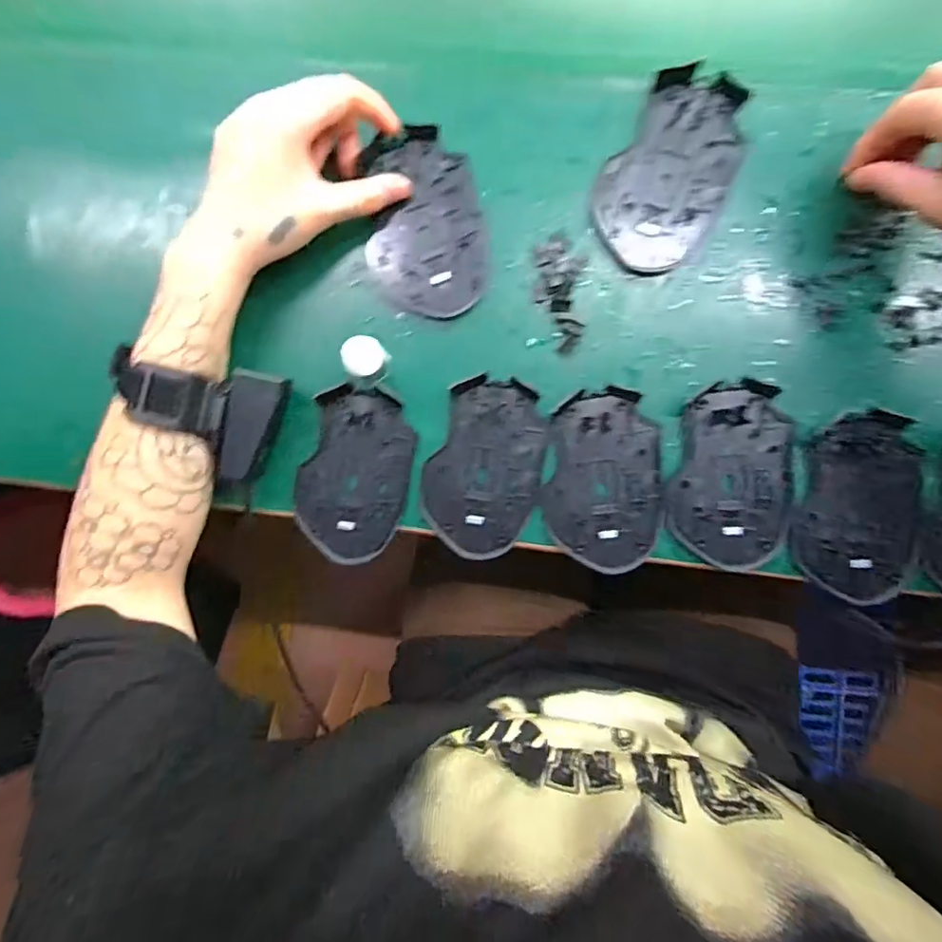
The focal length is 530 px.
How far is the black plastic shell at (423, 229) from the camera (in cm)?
34.5
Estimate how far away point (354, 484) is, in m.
0.353
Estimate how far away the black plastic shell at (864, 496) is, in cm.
32.9
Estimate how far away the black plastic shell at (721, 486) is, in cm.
33.7
